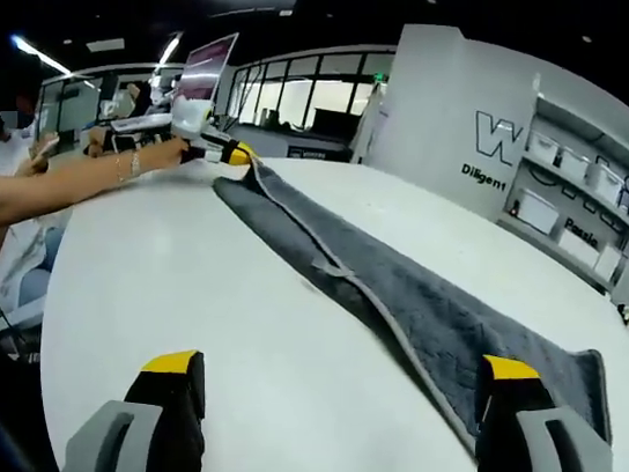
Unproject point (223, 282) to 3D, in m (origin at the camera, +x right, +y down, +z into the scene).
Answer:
(-0.086, 0.043, 0.217)

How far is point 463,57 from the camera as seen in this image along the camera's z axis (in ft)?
5.95

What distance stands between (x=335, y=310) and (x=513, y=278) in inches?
16.17

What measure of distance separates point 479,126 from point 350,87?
7.973ft

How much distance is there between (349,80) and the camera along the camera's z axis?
3.62 m

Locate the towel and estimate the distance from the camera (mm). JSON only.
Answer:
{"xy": [415, 307], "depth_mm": 216}

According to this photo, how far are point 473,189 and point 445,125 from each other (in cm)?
76.7

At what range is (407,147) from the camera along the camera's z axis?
100.43 inches

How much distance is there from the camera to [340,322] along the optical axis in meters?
0.20

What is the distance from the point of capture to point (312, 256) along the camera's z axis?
11.18 inches

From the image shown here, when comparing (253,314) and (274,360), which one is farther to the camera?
(253,314)

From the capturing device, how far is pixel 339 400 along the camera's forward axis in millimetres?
131

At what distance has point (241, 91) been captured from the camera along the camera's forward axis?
560.3cm

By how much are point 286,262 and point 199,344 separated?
5.79 inches

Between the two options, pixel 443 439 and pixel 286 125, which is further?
pixel 286 125

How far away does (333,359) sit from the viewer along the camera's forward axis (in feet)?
0.54

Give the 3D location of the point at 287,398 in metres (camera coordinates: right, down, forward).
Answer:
(-0.019, 0.100, 0.128)

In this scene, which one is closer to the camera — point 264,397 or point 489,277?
point 264,397
